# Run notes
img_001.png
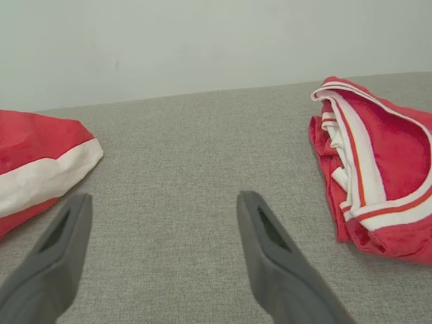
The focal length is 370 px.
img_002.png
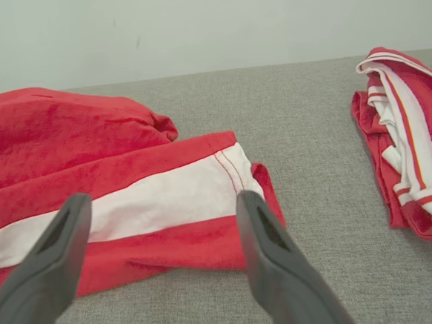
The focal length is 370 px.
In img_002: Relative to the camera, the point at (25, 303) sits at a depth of 6.6 cm.
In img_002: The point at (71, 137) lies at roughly 23.2 cm from the camera.
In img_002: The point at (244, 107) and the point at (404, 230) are 18.3 cm apart.
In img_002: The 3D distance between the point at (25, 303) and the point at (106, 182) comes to 16.0 cm.
